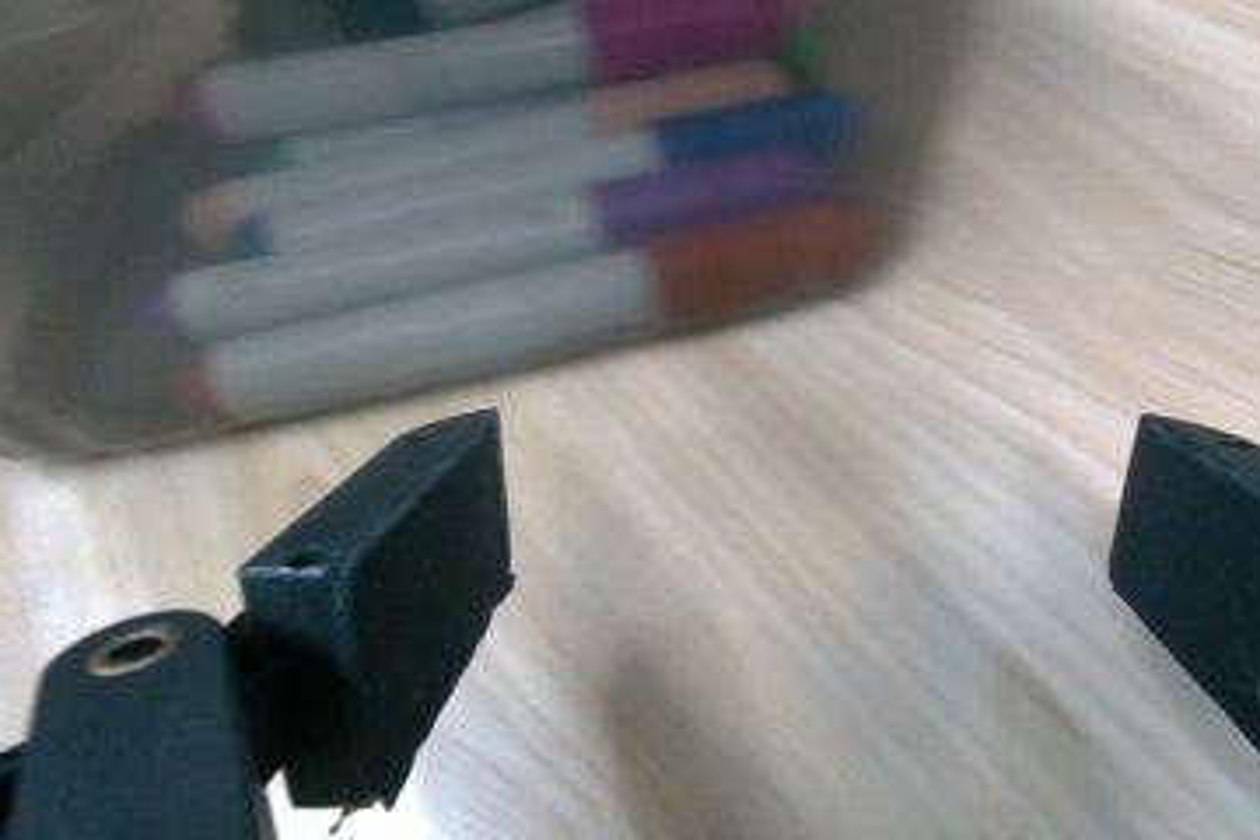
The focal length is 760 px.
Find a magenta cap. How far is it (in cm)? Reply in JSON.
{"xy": [656, 36], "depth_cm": 16.5}
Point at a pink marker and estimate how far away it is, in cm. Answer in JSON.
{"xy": [607, 40], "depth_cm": 16.4}
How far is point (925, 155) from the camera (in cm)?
18.9
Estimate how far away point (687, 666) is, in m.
0.120
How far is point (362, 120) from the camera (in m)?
0.166
